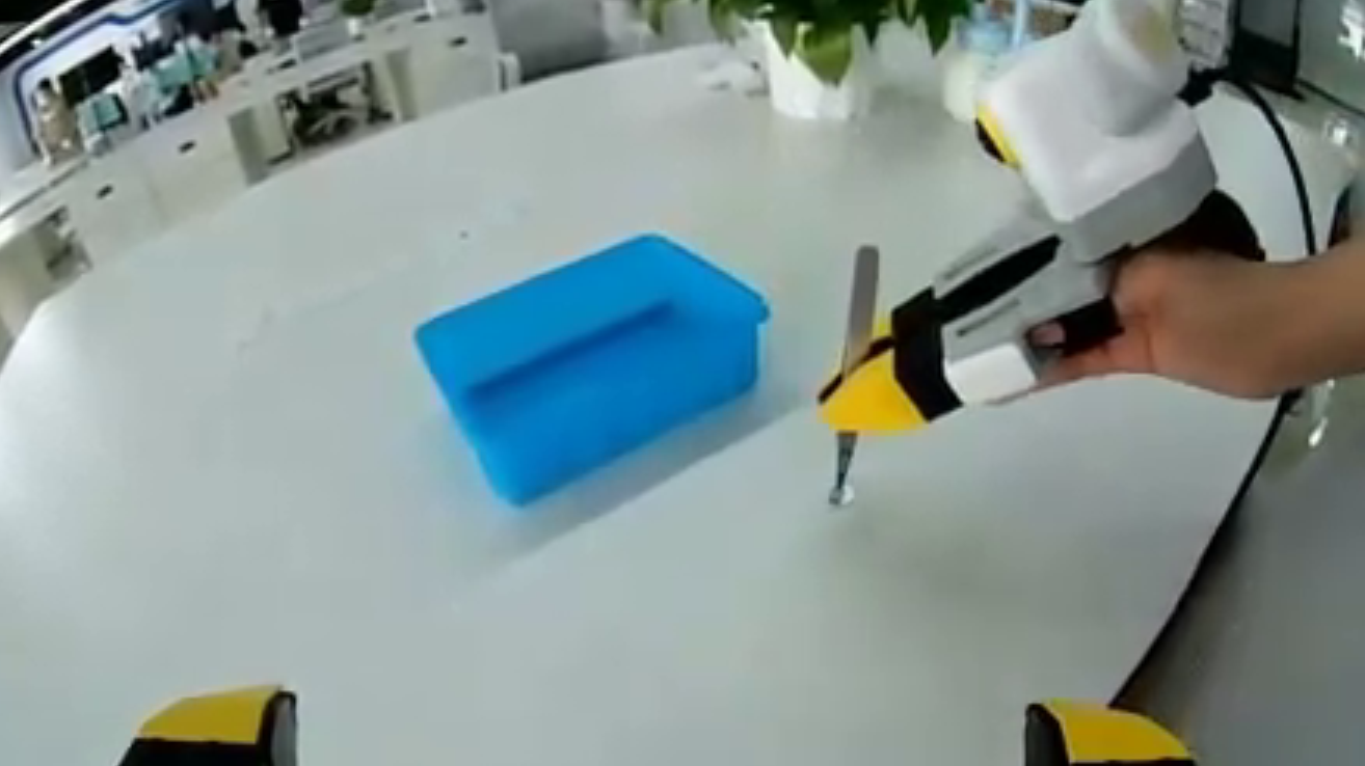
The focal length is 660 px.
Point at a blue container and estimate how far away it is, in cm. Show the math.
Location: (624, 340)
Edges: (459, 422), (736, 281)
Apparent span = √((736 - 459)² + (422 - 281)²) = 311 px
Actual span ≈ 18.1 cm
Distance = focal length × actual span / apparent span = 660 × 18.1 / 311 = 38.4 cm
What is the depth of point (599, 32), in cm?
237.0
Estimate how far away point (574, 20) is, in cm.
230.5
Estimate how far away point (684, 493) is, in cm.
31.5
